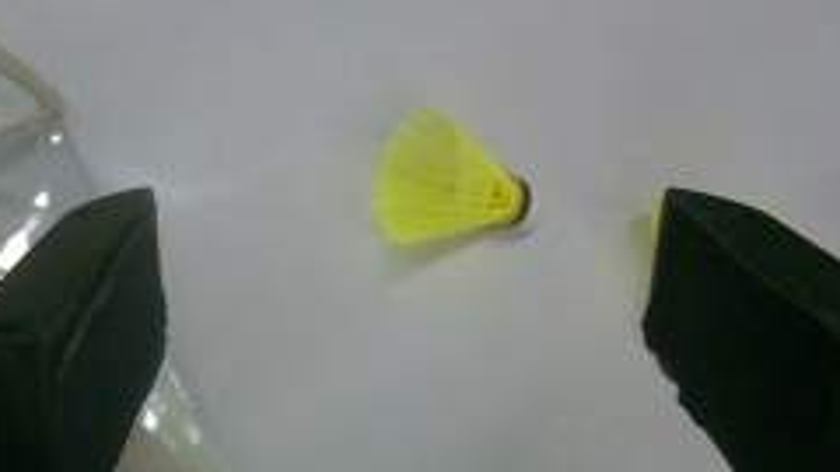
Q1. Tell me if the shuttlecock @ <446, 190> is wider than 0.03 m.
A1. Yes.

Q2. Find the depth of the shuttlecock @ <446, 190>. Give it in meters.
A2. 0.336

